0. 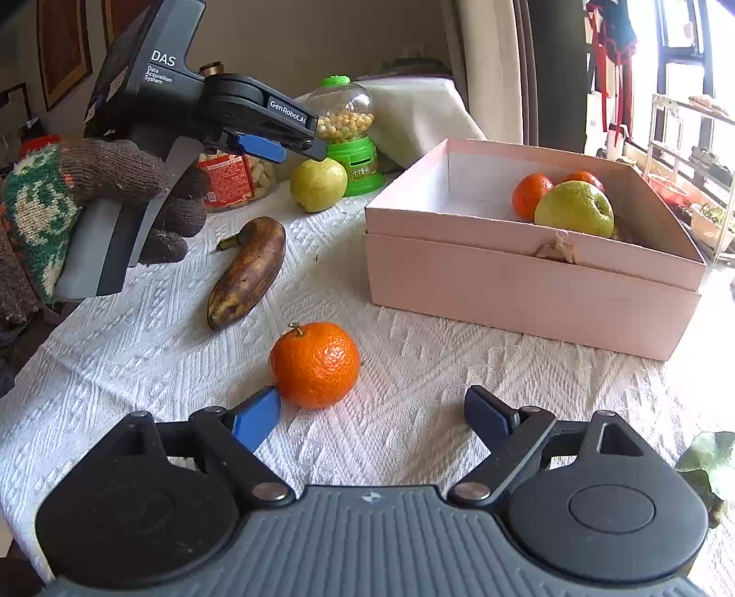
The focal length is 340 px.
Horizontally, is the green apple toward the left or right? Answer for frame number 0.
Right.

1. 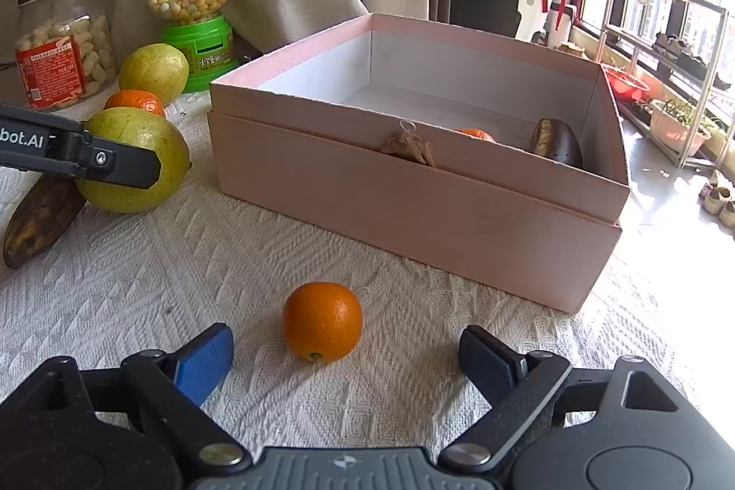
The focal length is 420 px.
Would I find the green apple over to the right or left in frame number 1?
Left.

